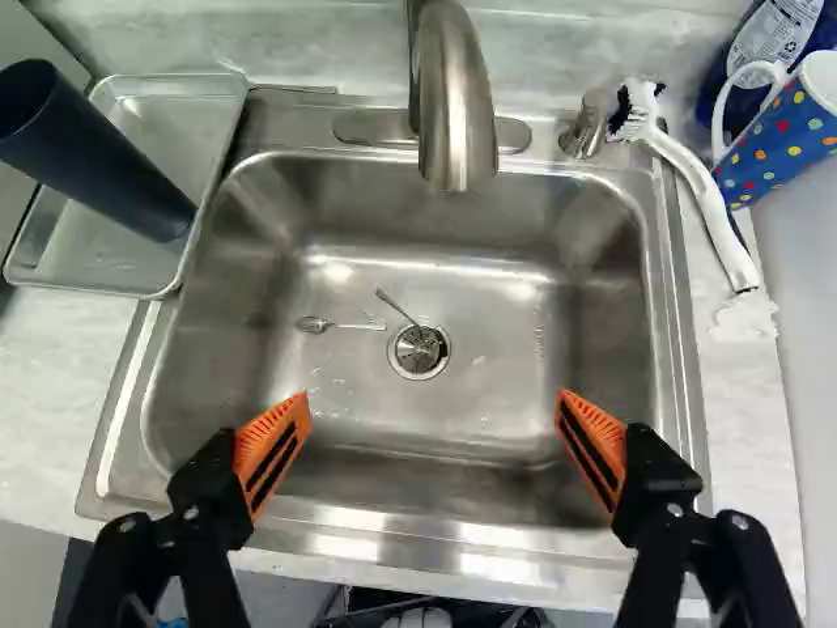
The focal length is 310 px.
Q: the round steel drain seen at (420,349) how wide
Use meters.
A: 0.104 m, roughly.
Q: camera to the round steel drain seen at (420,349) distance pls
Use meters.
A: Depth: 0.539 m.
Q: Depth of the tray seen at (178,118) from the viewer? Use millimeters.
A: The camera is 428 mm from the tray seen at (178,118).
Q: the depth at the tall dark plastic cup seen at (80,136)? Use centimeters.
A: Depth: 24.6 cm.
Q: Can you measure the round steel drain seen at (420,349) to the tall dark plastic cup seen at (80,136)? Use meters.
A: They're about 0.447 m apart.
